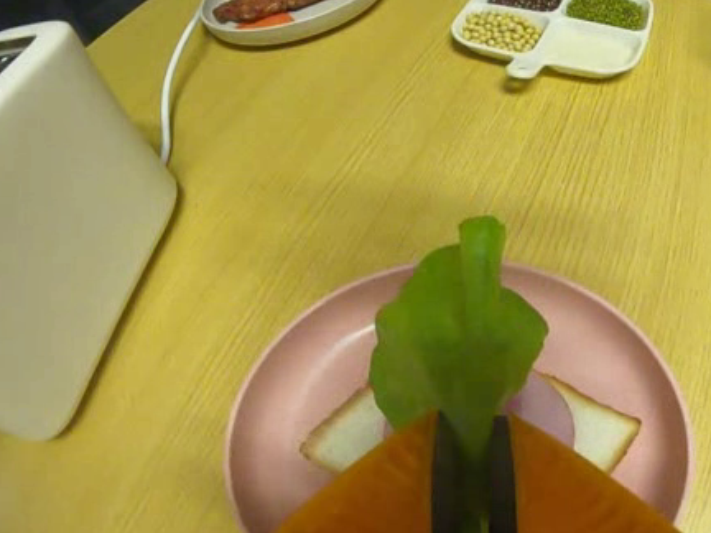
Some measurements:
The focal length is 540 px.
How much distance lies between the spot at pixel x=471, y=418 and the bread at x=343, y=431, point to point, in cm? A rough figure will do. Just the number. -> 9
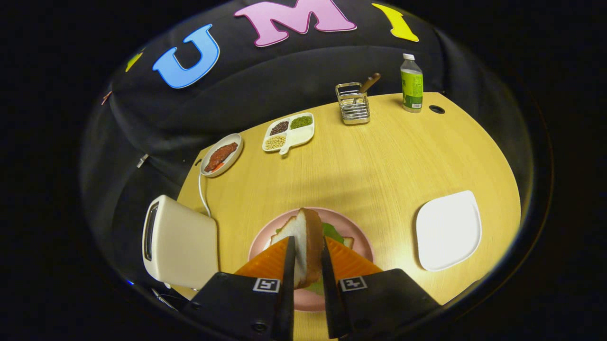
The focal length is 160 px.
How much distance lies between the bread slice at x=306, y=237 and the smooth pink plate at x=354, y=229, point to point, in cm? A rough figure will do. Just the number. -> 12
